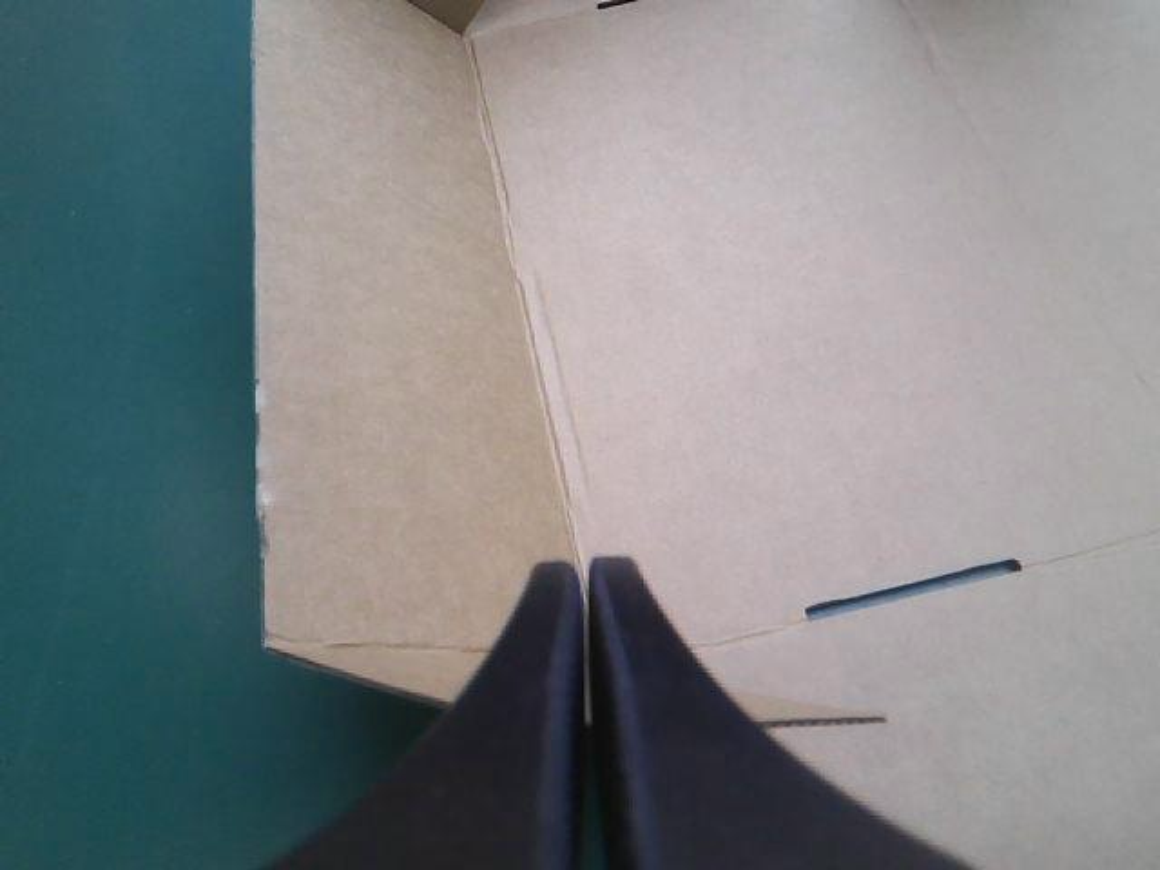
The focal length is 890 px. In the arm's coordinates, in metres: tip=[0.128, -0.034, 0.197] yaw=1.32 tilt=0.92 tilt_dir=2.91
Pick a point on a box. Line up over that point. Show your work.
Box: pixel (758, 298)
Spot straight below the gripper: (602, 787)
Error right in the picture ≈ 0.062 m
Error up in the picture ≈ 0.154 m
Picture right, in the arm's axes = (cos(yaw), sin(yaw)) = (cos(1.32), sin(1.32)) = (0.248, 0.969)
Picture up, in the arm's axes = (-sin(yaw), cos(yaw)) = (-0.969, 0.248)
Move = error right × picture right + error up × picture up = 0.062 × (0.248, 0.969) + 0.154 × (-0.969, 0.248) = (-0.134, 0.098) m
Target = tip + move = (0.128, -0.034) + (-0.134, 0.098) = (-0.006, 0.064) m
Length of the move = √((-0.134)² + 0.098²) = 0.166 m
Already lined up (within 0.02 m)? 0.166 ≥ 0.02, so no
